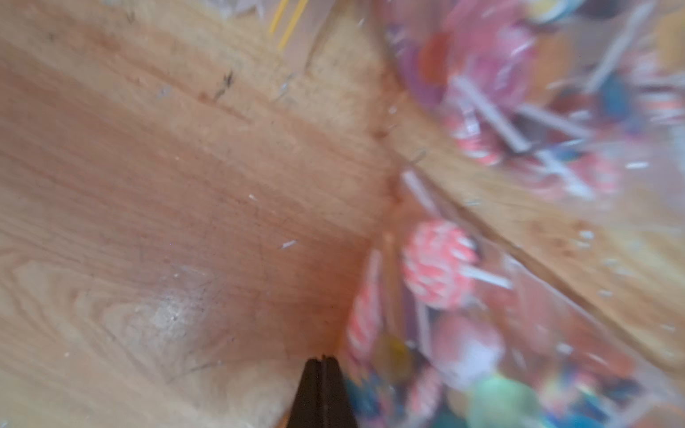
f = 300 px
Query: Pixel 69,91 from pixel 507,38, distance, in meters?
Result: 0.143 m
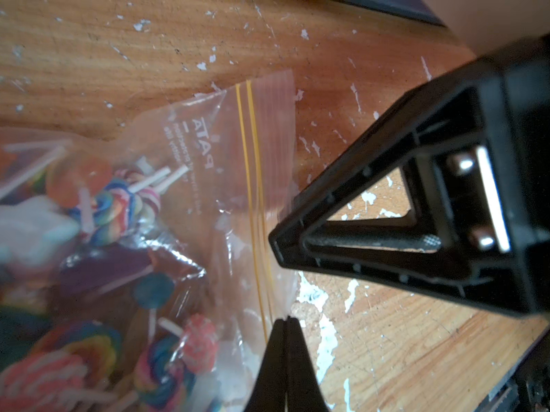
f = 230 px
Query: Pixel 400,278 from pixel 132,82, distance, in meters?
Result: 0.151 m
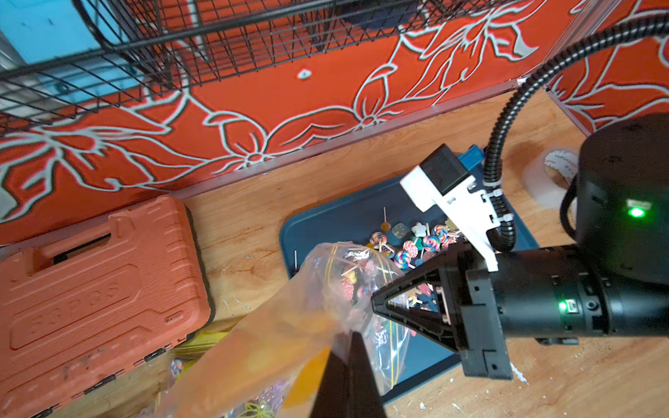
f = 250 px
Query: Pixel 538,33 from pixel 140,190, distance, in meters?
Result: 0.795 m
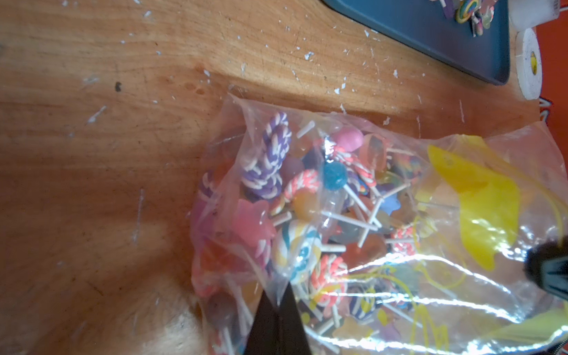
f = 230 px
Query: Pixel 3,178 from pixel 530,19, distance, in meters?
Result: 0.645 m
